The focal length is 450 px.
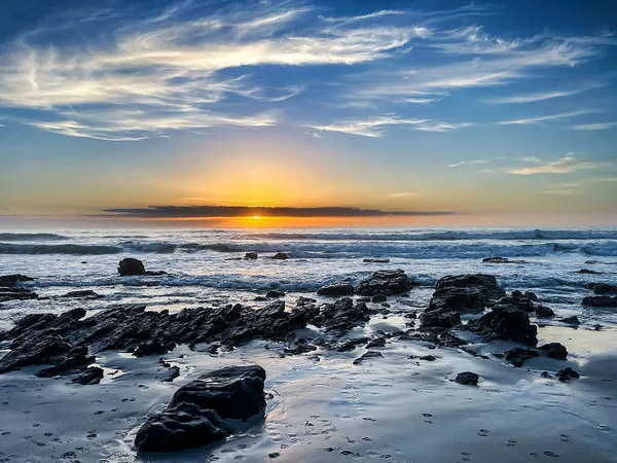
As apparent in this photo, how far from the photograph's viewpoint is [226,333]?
13.1m

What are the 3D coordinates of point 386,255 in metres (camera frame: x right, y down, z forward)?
(7.80, 2.43, 44.97)

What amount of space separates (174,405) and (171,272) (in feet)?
84.3

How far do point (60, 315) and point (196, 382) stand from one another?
10263 mm

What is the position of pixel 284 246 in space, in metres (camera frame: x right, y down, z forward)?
(-3.01, 1.86, 55.78)

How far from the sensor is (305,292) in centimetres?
2309

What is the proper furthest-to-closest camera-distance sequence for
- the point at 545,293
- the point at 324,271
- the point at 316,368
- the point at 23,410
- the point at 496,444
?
the point at 324,271, the point at 545,293, the point at 316,368, the point at 23,410, the point at 496,444

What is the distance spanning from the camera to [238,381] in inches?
285

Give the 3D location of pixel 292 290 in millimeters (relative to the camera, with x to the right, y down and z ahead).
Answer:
(-843, 3128, 23672)

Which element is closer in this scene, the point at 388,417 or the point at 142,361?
the point at 388,417

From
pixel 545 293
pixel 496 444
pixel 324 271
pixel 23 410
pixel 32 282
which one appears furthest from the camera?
pixel 324 271

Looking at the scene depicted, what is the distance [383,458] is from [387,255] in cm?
4003

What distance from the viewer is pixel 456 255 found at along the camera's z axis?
4275 centimetres

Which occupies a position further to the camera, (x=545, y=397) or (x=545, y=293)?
(x=545, y=293)

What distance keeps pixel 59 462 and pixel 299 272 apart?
82.7 ft

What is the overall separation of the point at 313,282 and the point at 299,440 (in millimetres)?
19480

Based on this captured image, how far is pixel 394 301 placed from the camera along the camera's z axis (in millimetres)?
19281

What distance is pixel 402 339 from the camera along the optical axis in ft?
40.3

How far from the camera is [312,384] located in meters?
8.53

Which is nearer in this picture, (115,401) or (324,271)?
(115,401)

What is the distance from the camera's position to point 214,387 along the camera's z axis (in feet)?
23.5

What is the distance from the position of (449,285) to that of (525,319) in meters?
8.33

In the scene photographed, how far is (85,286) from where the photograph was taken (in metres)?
25.2
